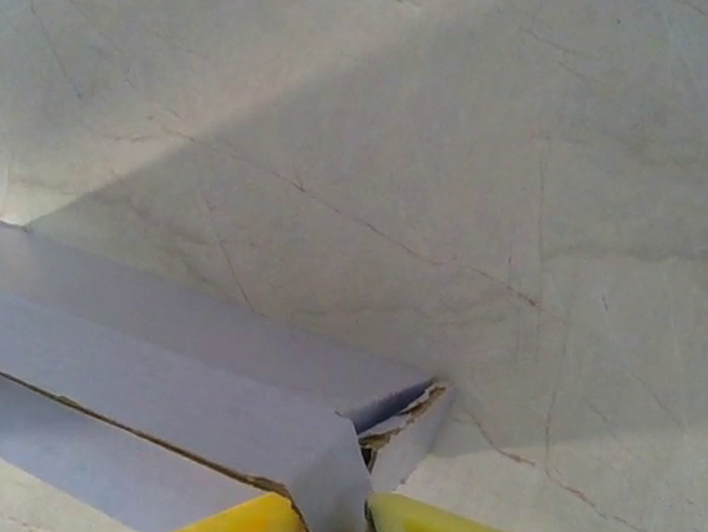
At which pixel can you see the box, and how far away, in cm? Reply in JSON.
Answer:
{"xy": [138, 364], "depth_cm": 10.1}

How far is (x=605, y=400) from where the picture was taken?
0.714ft

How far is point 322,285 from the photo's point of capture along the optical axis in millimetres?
246

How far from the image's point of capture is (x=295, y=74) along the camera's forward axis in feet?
0.840

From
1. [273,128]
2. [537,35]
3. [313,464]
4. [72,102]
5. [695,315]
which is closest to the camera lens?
[313,464]

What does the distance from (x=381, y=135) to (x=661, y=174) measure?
9.7 cm

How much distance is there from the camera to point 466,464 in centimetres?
22.7

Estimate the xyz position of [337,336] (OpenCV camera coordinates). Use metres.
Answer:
(-0.006, 0.027, 0.244)

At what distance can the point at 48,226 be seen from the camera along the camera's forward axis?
28.0cm

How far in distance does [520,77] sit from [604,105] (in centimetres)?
3.0

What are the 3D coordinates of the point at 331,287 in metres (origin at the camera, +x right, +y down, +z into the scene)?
(-0.009, 0.008, 0.245)

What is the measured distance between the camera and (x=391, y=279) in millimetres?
239

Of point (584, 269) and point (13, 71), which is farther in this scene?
point (13, 71)

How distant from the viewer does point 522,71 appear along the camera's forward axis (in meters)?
0.234

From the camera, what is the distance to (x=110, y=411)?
0.091m

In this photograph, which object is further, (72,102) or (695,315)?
(72,102)

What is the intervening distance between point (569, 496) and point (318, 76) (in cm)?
17.9

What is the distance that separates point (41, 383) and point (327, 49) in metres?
0.191
